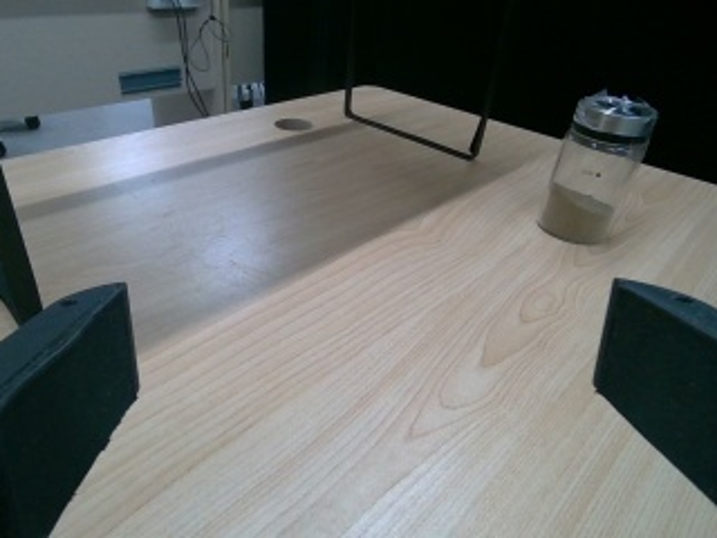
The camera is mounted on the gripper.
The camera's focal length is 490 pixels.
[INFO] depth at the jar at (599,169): 0.432 m
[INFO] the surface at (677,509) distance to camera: 0.251 m
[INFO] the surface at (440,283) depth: 0.398 m
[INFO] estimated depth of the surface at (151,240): 0.398 m
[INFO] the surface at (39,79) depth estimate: 1.361 m
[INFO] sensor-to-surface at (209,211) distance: 0.451 m
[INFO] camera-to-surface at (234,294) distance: 0.350 m
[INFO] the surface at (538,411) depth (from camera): 0.293 m
